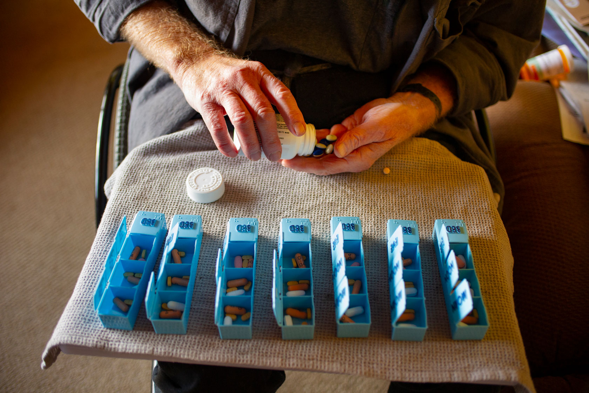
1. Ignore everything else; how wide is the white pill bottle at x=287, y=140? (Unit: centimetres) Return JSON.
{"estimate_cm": 4}
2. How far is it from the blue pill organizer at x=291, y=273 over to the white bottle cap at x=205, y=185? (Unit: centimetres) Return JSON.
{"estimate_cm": 13}
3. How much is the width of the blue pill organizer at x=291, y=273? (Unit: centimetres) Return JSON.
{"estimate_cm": 3}
